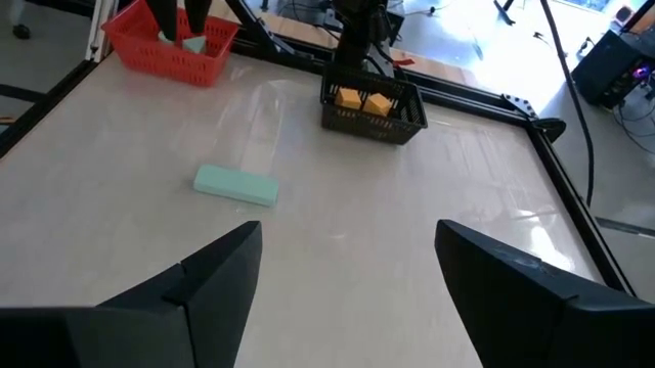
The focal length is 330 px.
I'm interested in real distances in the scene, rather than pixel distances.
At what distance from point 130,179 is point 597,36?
15.465 ft

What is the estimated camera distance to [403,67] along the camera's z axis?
0.64m

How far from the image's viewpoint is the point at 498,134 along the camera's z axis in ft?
1.96

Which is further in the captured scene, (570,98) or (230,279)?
(570,98)

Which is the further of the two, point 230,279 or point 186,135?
point 186,135

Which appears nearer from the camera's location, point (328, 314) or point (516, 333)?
point (516, 333)

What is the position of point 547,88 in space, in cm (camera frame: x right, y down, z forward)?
(187.4, -77.6, 278.0)

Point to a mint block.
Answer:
(192,43)

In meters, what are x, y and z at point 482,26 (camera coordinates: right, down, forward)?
(1.641, -1.611, 3.440)

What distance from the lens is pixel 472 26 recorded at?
3.37m

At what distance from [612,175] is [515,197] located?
2279 mm

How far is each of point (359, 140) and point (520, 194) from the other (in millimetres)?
258

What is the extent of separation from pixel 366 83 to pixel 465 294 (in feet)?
1.55

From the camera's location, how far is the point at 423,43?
9.170 ft

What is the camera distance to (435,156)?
0.51m

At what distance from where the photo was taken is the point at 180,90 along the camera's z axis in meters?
0.47

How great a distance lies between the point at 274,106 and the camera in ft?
1.63

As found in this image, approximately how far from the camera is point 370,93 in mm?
534
